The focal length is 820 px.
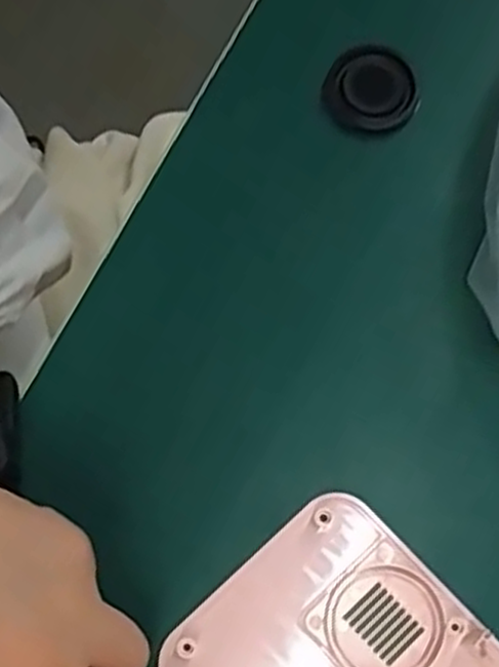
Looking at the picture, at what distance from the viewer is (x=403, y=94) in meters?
0.360

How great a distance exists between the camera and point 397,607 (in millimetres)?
285

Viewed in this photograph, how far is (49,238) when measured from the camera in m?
0.328

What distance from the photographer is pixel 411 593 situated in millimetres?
287

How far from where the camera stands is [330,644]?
281 millimetres

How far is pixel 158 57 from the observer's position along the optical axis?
67.19 inches

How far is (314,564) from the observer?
0.291m

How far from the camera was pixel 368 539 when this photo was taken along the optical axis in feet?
0.968
